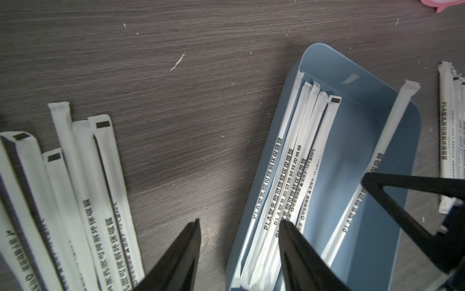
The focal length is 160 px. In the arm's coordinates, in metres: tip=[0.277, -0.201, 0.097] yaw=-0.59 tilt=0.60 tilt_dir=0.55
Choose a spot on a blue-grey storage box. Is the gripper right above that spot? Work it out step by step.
Blue-grey storage box: pixel (364, 262)
Where the gripper would land: (214, 197)
Offset right in the image ≈ 0.188 m
Offset up in the image ≈ -0.086 m
Image right, in the arm's axes = (cos(yaw), sin(yaw)) = (cos(-0.59), sin(-0.59)) = (0.831, -0.556)
Image up, in the arm's axes = (-sin(yaw), cos(yaw)) = (0.556, 0.831)
Move = offset right × image right + offset up × image up = 0.188 × (0.831, -0.556) + (-0.086) × (0.556, 0.831) = (0.108, -0.176) m
New position = tip + move = (0.277, -0.201) + (0.108, -0.176) = (0.385, -0.377) m
Distance to move = √(0.108² + (-0.176)²) = 0.206 m
Lined up (within 0.02 m)? 0.206 ≥ 0.02, so no
